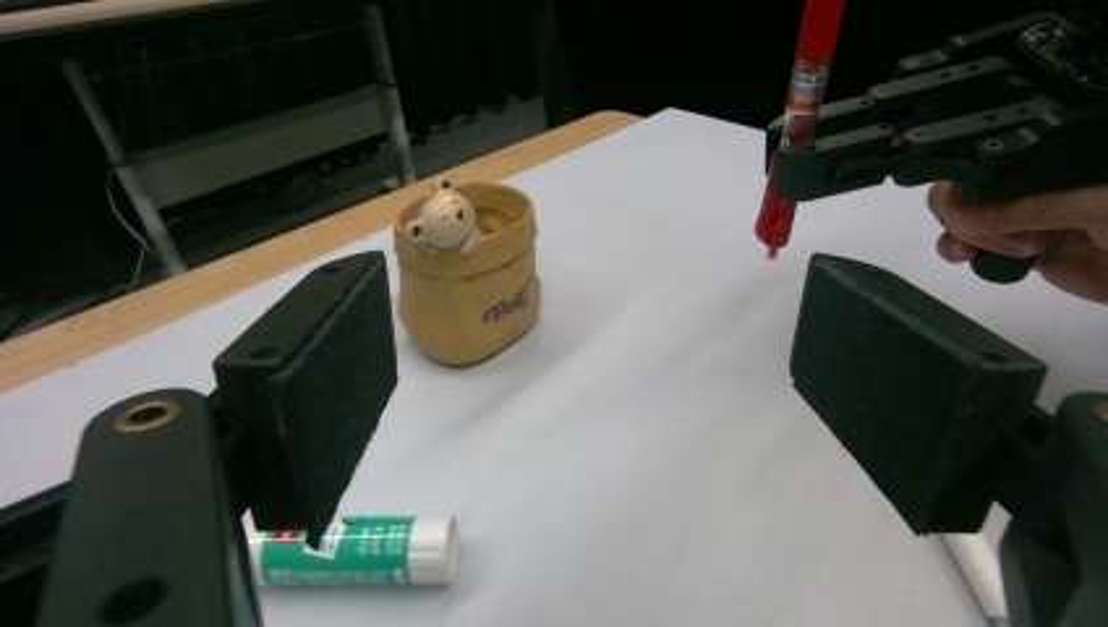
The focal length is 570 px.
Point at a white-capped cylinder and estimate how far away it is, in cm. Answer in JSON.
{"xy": [380, 549], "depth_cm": 21.3}
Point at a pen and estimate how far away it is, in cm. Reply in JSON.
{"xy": [798, 111], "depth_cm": 20.7}
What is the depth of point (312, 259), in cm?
46.0
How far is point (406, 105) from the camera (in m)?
2.238
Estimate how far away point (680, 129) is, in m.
0.608
